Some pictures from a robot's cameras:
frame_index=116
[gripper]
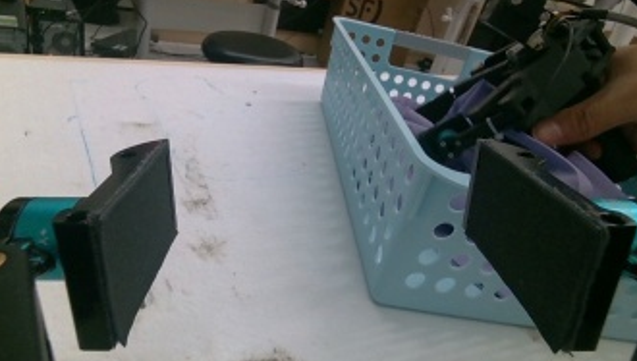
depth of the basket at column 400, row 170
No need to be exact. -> 0.19 m
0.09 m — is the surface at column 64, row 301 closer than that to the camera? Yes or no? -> no
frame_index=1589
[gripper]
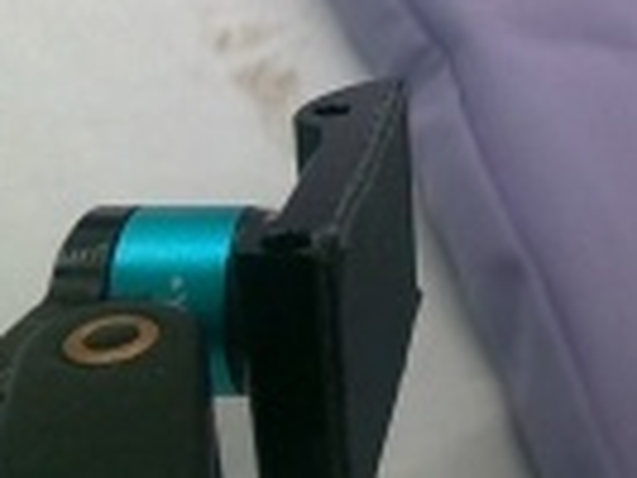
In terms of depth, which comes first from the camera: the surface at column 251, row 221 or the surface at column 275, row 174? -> the surface at column 251, row 221
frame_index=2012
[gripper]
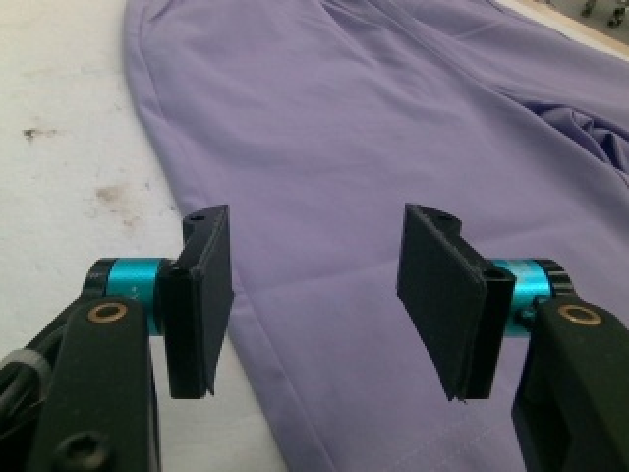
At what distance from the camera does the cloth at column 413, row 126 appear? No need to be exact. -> 0.25 m
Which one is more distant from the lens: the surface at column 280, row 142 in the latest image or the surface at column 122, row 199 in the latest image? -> the surface at column 280, row 142 in the latest image
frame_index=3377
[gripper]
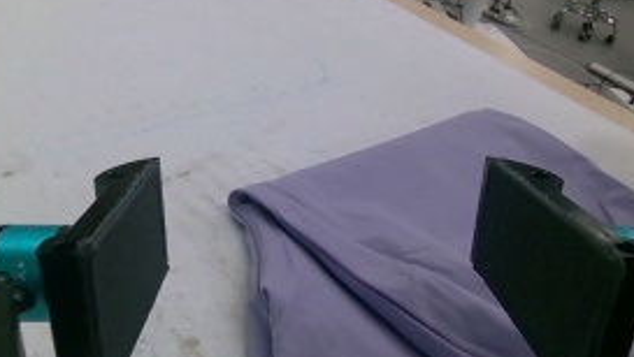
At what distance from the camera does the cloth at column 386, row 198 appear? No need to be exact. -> 0.26 m
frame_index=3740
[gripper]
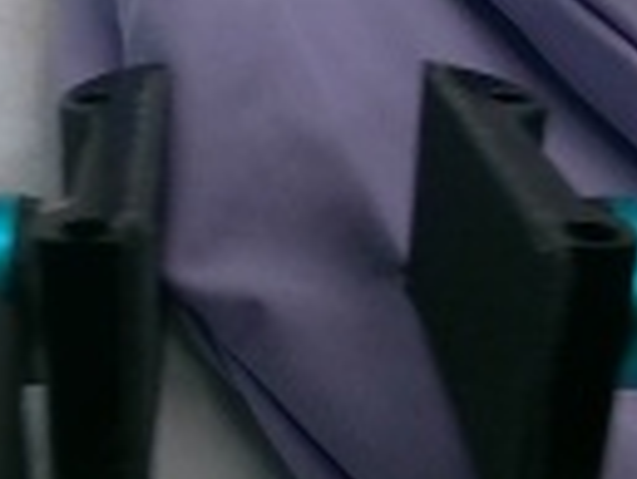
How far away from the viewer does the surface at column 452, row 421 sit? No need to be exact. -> 0.09 m
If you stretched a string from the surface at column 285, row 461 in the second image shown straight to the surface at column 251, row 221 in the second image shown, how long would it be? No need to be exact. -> 0.02 m
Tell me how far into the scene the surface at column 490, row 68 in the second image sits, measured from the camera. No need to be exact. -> 0.15 m
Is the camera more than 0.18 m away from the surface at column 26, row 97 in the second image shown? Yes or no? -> no
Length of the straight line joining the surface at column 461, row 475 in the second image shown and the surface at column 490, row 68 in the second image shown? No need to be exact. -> 0.06 m
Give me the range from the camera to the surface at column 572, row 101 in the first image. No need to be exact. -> 0.27 m
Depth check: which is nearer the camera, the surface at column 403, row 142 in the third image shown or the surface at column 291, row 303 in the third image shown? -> the surface at column 291, row 303 in the third image shown
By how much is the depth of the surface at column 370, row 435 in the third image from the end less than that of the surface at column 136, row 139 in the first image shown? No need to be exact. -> 0.15 m
